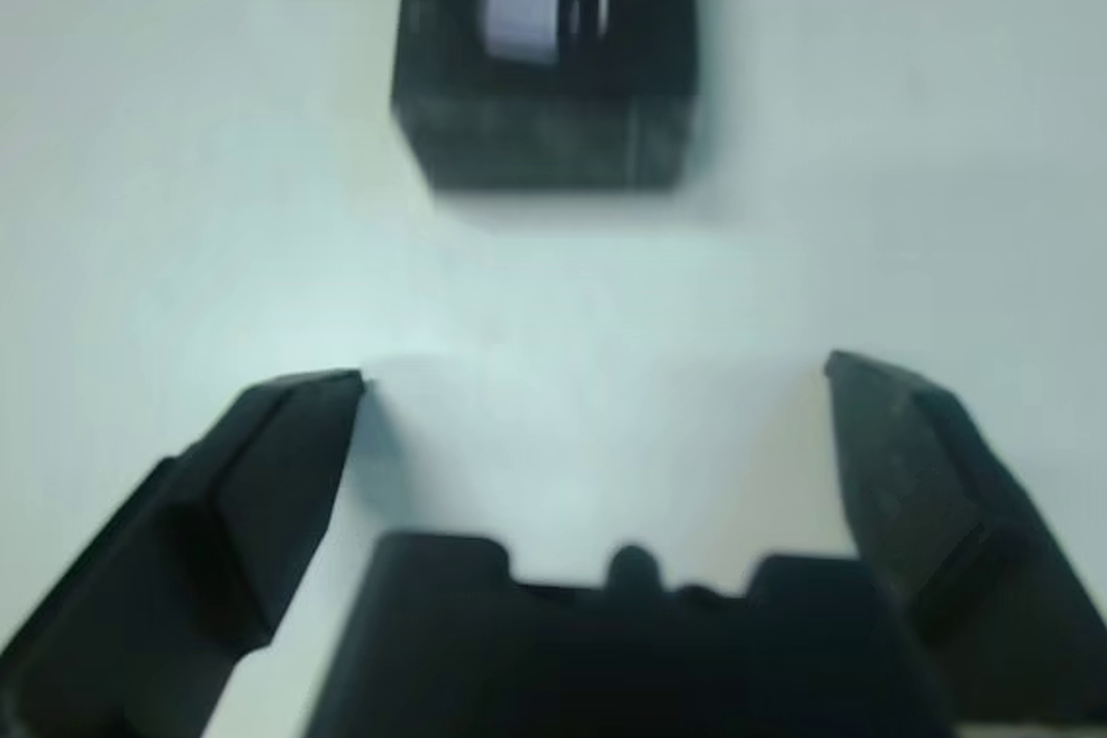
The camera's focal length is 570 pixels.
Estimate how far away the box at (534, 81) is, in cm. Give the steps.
Physical size ≈ 5.9 cm
Opposite edges: (393, 81), (696, 81)
Apparent size = 696 - 393 = 303 px
Depth = focal length × physical size / apparent size = 570 × 5.9 / 303 = 11.1 cm
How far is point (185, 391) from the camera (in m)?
0.131
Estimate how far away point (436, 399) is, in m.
0.128
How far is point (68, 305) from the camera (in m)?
0.135
